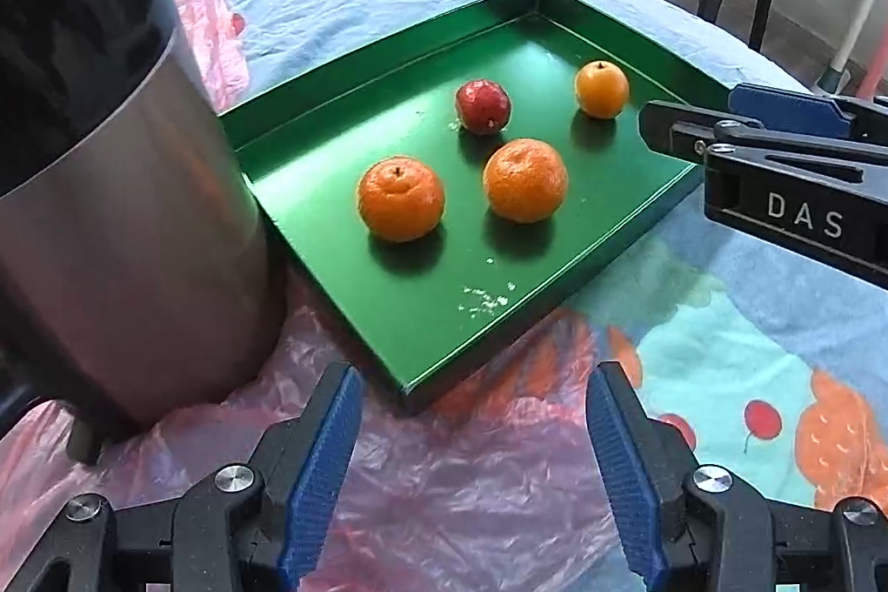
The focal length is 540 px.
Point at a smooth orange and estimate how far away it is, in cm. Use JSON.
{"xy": [602, 88], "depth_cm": 33.1}
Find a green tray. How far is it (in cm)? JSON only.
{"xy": [554, 286], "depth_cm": 24.3}
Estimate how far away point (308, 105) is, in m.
0.349
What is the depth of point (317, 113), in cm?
35.3
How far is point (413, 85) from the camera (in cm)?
37.2
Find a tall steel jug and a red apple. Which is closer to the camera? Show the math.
Tall steel jug: at (32, 173), depth ≈ 11.1 cm
Red apple: at (482, 105), depth ≈ 31.8 cm
Depths: 11.1 < 31.8
Closer: tall steel jug
